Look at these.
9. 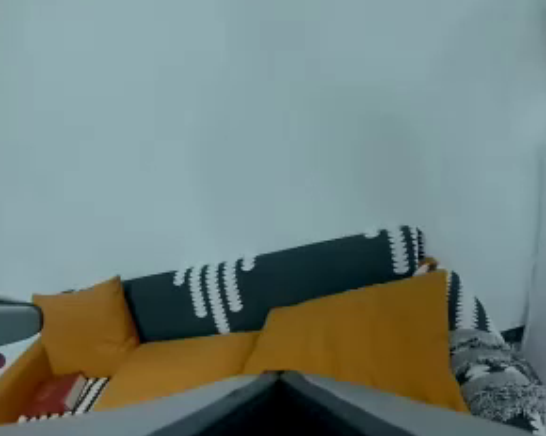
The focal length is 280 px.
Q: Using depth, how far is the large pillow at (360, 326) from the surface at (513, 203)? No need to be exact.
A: approx. 64 cm
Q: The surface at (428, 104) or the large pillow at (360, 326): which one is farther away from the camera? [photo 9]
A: the surface at (428, 104)
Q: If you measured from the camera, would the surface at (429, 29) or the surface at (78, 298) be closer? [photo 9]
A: the surface at (429, 29)
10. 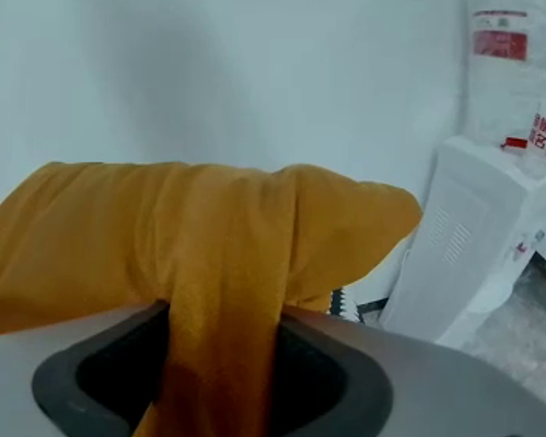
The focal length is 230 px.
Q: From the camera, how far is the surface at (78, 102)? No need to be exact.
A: approx. 38 cm
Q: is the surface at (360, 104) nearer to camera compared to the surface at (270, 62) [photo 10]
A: no
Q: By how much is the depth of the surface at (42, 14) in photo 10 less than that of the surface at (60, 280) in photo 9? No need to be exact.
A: 93 cm
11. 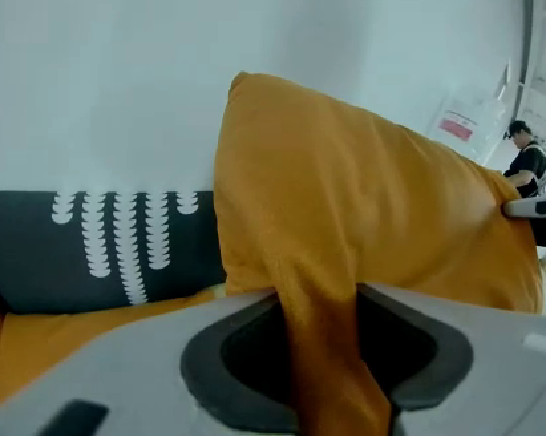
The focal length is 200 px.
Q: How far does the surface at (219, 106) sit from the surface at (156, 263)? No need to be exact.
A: approx. 37 cm
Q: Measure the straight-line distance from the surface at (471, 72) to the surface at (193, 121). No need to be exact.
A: approx. 143 cm
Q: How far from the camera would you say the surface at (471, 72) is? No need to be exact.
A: approx. 60 cm
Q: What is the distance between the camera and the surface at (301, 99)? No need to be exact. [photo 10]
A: approx. 50 cm
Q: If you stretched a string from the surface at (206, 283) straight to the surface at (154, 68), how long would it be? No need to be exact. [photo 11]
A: approx. 49 cm
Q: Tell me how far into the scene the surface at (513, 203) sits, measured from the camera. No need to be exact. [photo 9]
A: approx. 72 cm
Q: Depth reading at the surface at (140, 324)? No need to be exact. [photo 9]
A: approx. 100 cm
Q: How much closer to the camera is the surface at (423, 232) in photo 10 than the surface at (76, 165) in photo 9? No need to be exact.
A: 18 cm
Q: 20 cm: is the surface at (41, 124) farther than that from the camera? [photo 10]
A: yes
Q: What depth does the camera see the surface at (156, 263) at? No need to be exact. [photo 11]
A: approx. 45 cm
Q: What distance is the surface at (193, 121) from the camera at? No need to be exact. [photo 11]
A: approx. 38 cm
